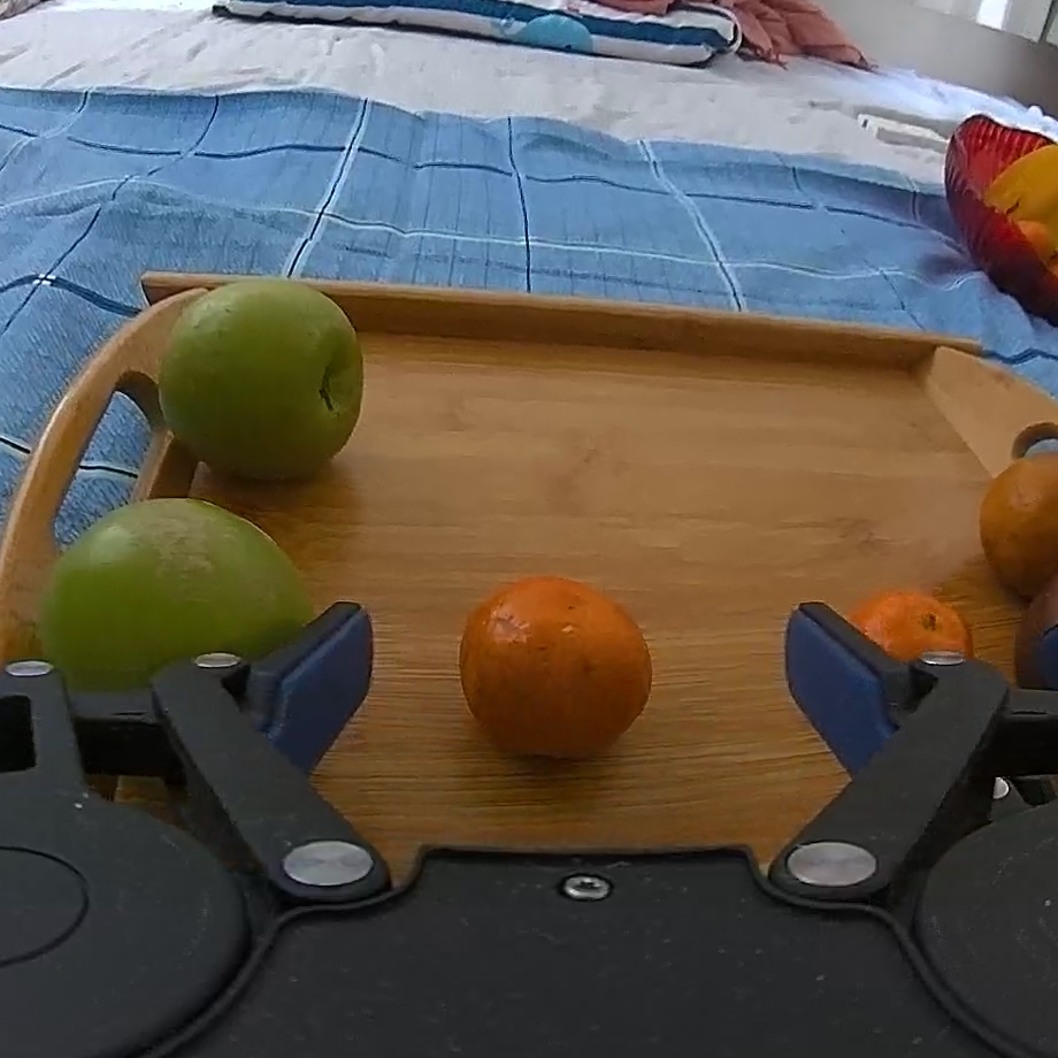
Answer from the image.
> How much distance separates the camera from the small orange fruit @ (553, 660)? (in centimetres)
17.2
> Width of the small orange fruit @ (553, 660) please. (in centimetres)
4.1
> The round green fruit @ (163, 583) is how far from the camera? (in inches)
5.5
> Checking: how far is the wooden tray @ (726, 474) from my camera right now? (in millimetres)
291
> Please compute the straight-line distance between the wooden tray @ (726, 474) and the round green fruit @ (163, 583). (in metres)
0.196
